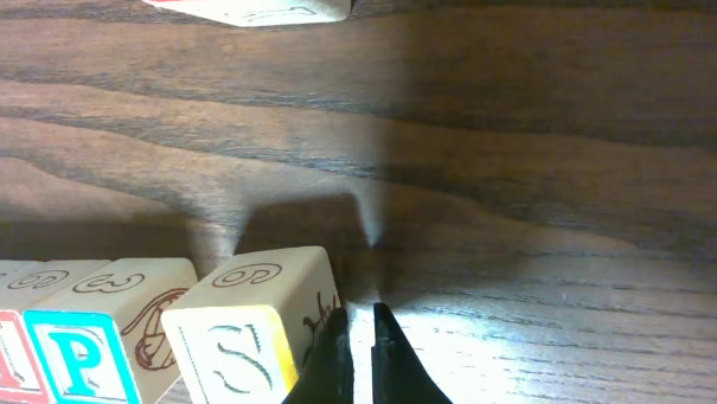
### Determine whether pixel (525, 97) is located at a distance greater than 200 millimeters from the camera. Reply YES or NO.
NO

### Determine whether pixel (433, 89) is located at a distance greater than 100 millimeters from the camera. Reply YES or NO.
NO

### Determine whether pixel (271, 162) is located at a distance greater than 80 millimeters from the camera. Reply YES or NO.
YES

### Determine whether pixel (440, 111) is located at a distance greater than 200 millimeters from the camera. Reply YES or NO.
NO

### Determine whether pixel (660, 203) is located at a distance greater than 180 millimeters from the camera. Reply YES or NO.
NO

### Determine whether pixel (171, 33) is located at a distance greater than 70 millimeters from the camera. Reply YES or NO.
YES

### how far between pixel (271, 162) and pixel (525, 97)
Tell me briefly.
Roughly 62 millimeters in a straight line.

